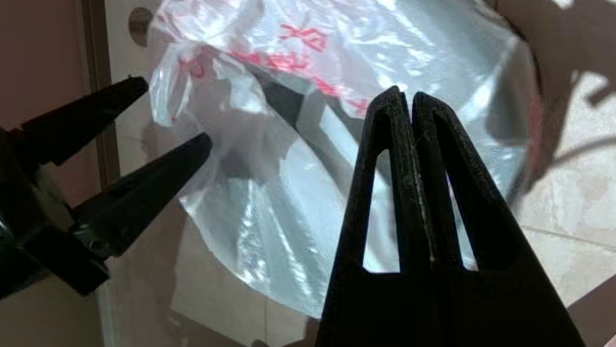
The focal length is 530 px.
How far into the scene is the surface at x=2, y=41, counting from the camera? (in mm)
about 754 mm
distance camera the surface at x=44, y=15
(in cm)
about 78.7 cm
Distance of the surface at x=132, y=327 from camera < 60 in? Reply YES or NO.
YES
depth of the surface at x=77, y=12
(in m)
about 0.822 m
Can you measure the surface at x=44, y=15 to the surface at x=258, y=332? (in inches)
about 22.2 in
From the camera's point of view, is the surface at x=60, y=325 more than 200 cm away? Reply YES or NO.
NO
